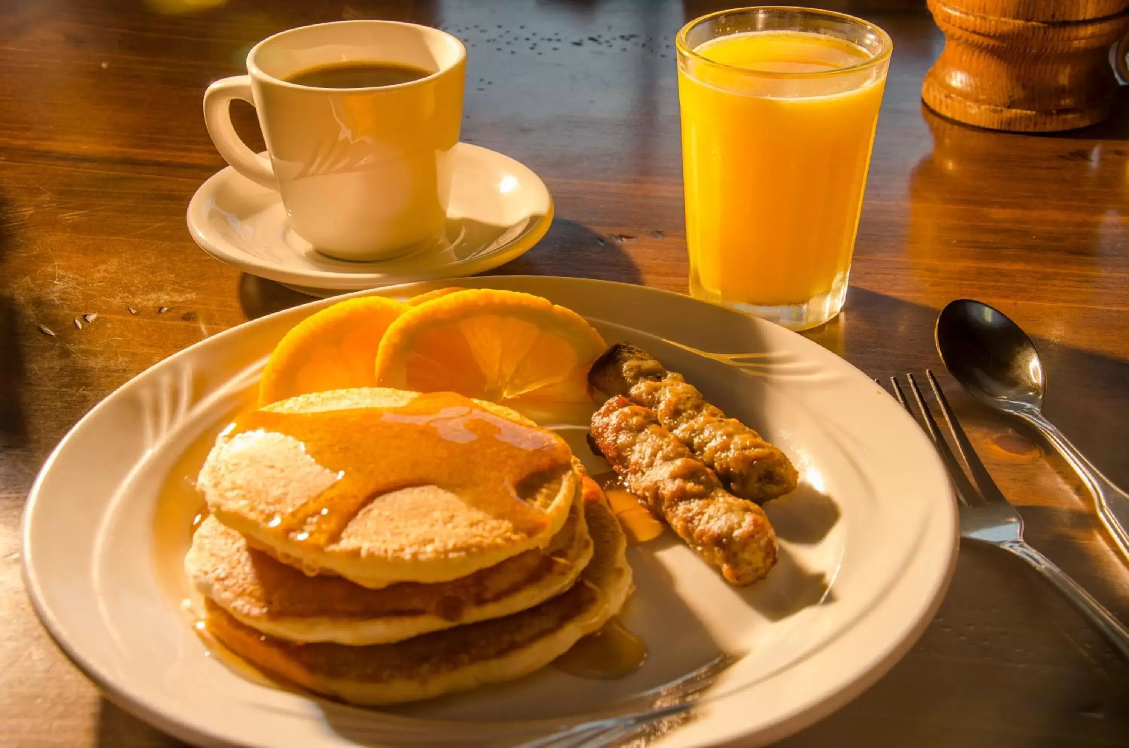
| the white coffee cup measured width | 9 cm |
| the drinking glass located at (778, 154) width estimate | 7 cm |
| the orange slice located at (491, 350) longest visible dimension | 7 cm |
| max dimension of the pancake located at (455, 643) | 11 cm |
| the drinking glass located at (778, 154) span | 11 cm |
